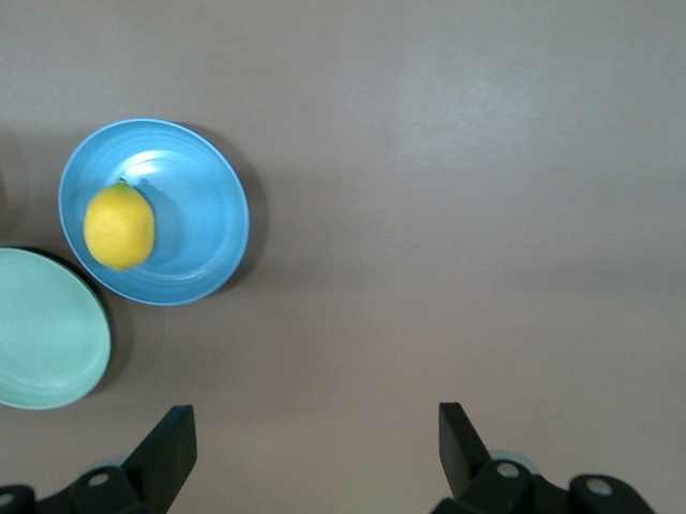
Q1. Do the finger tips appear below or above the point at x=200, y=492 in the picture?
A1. Above

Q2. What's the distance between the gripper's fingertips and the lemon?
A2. About 324 millimeters

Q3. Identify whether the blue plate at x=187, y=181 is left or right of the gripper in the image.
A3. Left

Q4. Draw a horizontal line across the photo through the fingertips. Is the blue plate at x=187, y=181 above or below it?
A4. Above

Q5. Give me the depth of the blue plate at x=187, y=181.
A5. About 435 millimeters

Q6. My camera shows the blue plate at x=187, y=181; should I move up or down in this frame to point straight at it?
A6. Up

